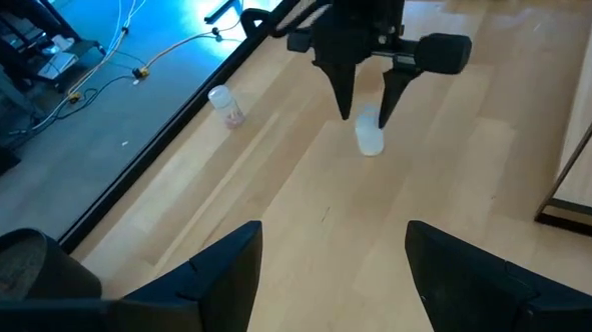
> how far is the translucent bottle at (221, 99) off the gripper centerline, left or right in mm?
135 millimeters to the left
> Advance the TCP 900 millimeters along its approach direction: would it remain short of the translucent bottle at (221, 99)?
no
